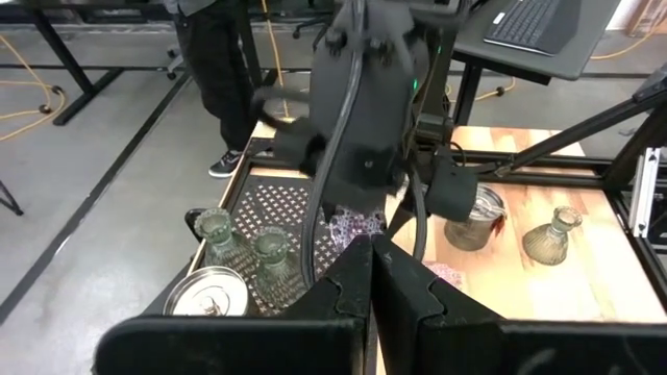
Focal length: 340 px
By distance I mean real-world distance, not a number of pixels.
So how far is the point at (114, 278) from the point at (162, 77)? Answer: 1.76 m
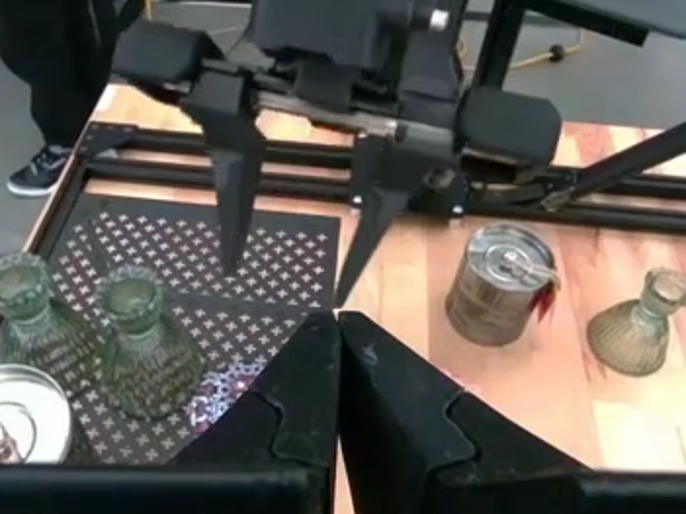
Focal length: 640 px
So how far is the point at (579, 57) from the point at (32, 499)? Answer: 2.64 m
